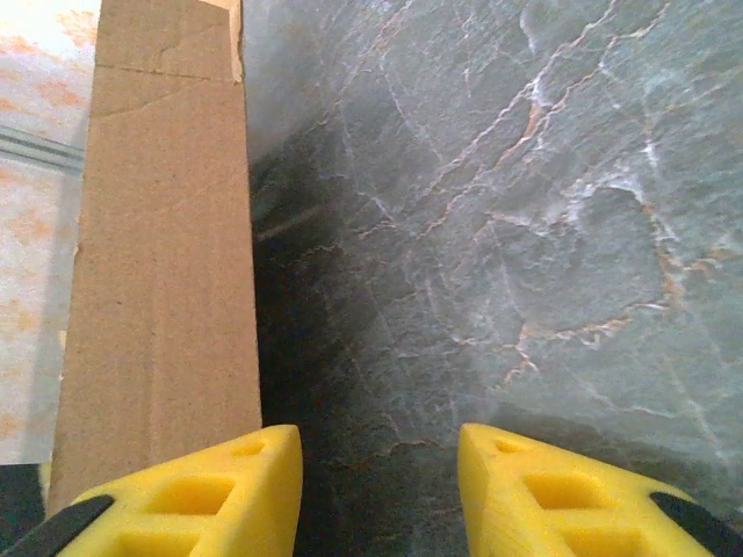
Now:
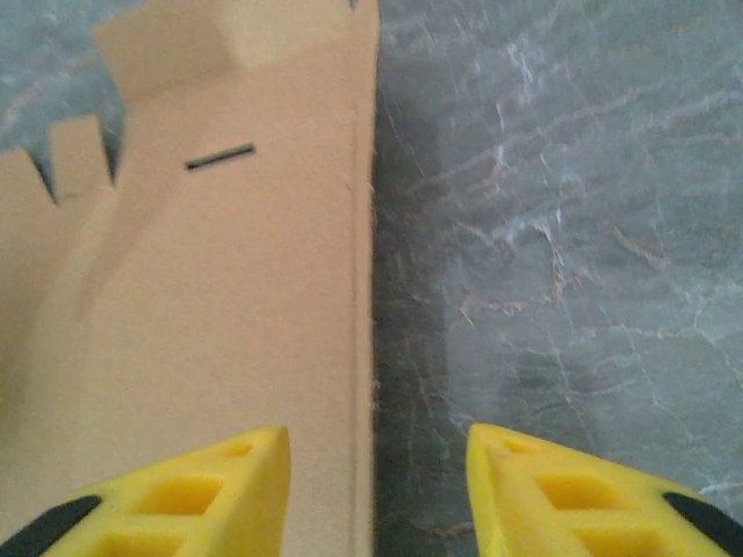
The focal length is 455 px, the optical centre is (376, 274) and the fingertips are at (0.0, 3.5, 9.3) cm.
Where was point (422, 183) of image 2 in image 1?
[441, 173]
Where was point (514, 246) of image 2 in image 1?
[582, 227]
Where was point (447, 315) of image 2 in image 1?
[500, 359]
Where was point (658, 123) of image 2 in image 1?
out of view
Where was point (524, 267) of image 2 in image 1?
[604, 259]
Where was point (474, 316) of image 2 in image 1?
[537, 356]
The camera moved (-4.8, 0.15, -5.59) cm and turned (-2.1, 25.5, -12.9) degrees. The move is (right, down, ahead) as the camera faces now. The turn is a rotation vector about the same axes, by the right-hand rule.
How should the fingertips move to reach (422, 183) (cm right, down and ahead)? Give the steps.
Same point in image 1: (441, 173)
Lens distortion: small
Without the rotation = (441, 173) rotated by (2.1, -25.5, 12.9) degrees = (260, 147)
Shift in x = 260 - 422 = -162 px
Pixels from centre = 260 - 376 = -116 px
Depth = (focal length * move right - pixels from centre * move ahead) / shift = (455 * (-4.8) - (-116) * (-5.59)) / (-162) = (-2184 - 648.44) / (-162) = -2832.44 / (-162) = 17.5 cm
Right of the camera = (x - centre x) * depth / focal length = (422 - 376) * 17.5 / 455 = 1.8 cm
Down from the camera = (y - centre y) * depth / focal length = (183 - 274) * 17.5 / 455 = -3.5 cm
Offset = (right, down, depth) - fingertips = (1.8, -3.5, 17.5) - (0.0, 3.5, 9.3) = (1.8, -7.0, 8.2) cm
Between the fingers? no
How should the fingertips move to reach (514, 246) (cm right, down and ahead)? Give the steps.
Same point in image 1: (582, 227)
Lens distortion: small
Without the rotation = (582, 227) rotated by (2.1, -25.5, 12.9) degrees = (375, 236)
Shift in x = 375 - 514 = -139 px
Pixels from centre = 375 - 376 = -1 px
Depth = (focal length * move right - pixels from centre * move ahead) / shift = (455 * (-4.8) - (-1) * (-5.59)) / (-139) = (-2184 - 5.59) / (-139) = -2189.59 / (-139) = 15.8 cm
Right of the camera = (x - centre x) * depth / focal length = (514 - 376) * 15.8 / 455 = 4.8 cm
Down from the camera = (y - centre y) * depth / focal length = (246 - 274) * 15.8 / 455 = -1.0 cm
Offset = (right, down, depth) - fingertips = (4.8, -1.0, 15.8) - (0.0, 3.5, 9.3) = (4.8, -4.5, 6.5) cm
Between the fingers? no
